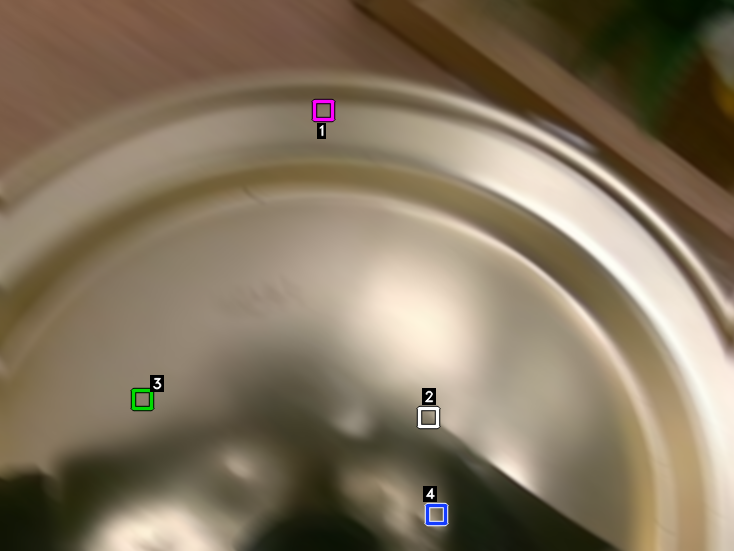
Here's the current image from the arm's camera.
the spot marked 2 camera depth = 136 mm
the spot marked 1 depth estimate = 114 mm
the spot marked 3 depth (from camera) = 131 mm
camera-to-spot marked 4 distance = 136 mm
